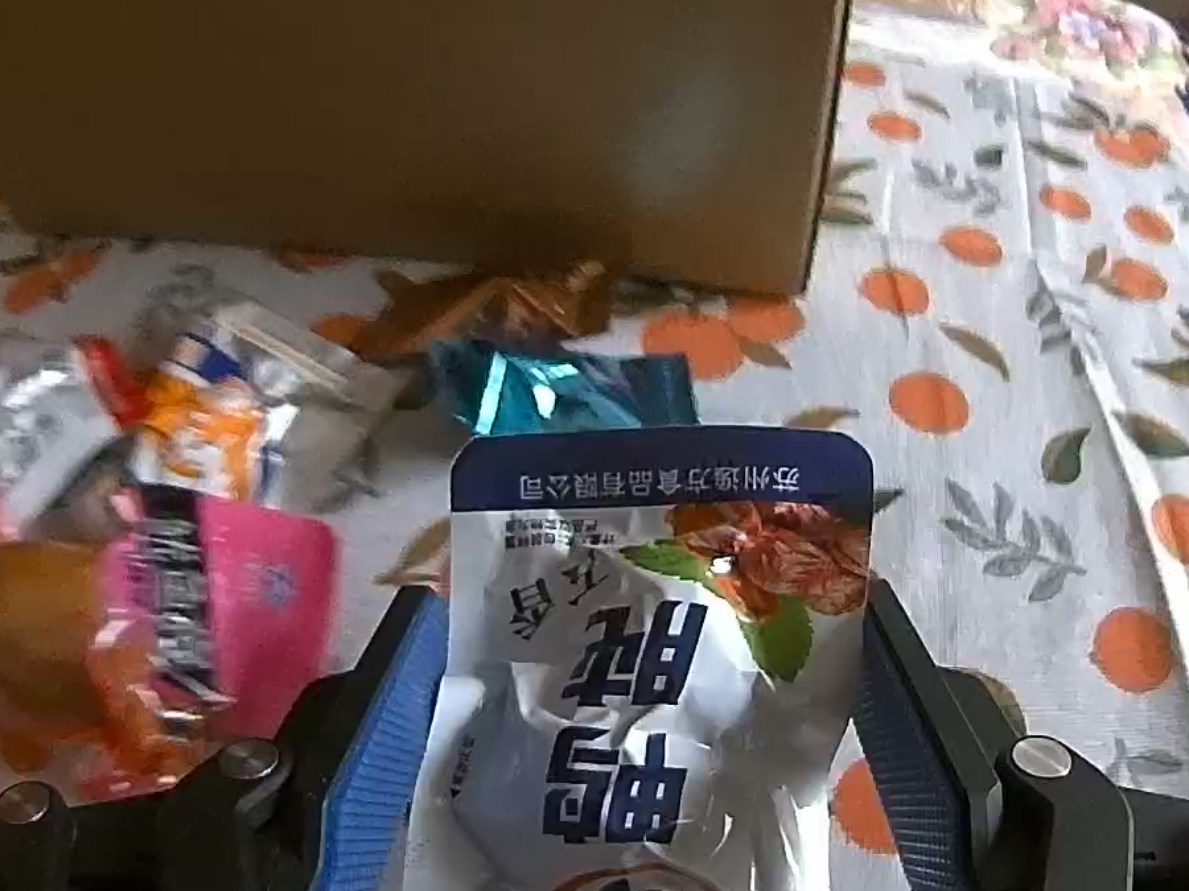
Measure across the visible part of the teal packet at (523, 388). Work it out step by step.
Real span: about 6.1 cm
Edge pixels: (431, 388), (691, 388)
Span in the image = 691 - 431 = 260 px
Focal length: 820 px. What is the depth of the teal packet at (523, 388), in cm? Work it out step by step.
Depth = focal length * real span / span in the image = 820 * 6.1 / 260 = 19.2 cm
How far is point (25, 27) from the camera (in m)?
0.173
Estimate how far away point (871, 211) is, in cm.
24.4
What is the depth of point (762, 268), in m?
0.208
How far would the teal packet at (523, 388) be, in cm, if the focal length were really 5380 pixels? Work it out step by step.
Depth = focal length * real span / span in the image = 5380 * 6.1 / 260 = 126.2 cm
